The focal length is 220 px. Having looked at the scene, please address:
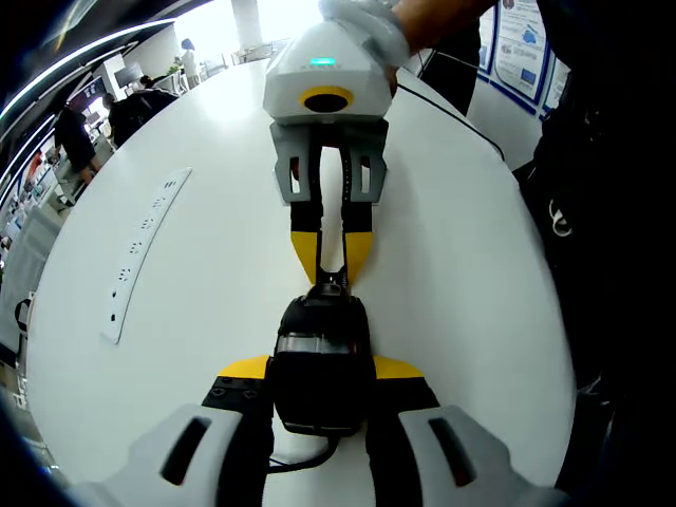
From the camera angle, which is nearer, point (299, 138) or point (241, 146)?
point (299, 138)

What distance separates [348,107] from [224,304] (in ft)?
0.610

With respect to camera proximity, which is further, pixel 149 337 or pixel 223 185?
pixel 223 185

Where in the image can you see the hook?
(331, 281)

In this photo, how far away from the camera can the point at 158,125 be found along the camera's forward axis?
521mm

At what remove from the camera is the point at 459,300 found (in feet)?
0.588

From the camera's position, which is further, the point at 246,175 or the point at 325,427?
the point at 246,175

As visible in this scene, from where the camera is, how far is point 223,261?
209mm

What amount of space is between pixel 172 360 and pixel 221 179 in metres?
0.245

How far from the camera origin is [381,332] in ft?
0.557

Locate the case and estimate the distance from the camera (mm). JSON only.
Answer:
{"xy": [322, 365], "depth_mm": 81}

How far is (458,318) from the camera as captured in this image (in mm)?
171

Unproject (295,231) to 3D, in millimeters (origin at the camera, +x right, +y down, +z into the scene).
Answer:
(-25, -17, 166)

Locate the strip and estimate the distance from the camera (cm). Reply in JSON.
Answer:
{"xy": [137, 254], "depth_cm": 21.8}

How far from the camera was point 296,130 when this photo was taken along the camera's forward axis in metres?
0.145

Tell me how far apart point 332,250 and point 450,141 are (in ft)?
1.075

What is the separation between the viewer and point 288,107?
10.8 cm

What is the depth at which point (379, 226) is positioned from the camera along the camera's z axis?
0.226 m

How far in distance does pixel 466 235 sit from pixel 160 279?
0.352 meters

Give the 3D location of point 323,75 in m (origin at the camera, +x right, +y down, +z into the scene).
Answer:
(-0.003, -0.085, 0.080)
